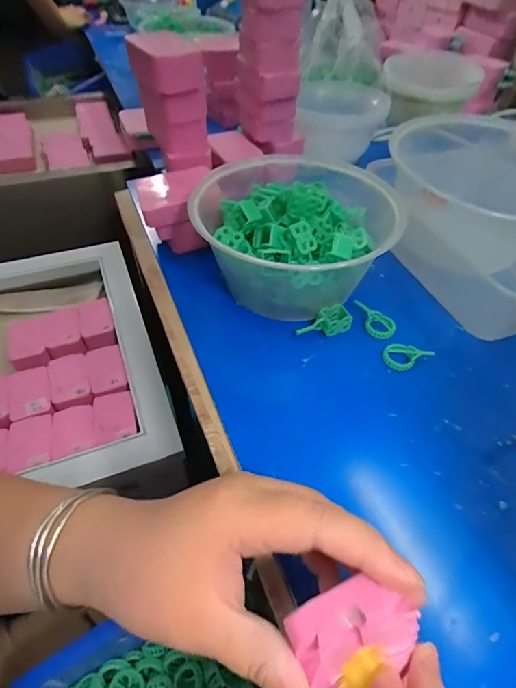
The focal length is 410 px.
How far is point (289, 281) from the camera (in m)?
0.310
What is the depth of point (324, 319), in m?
0.323
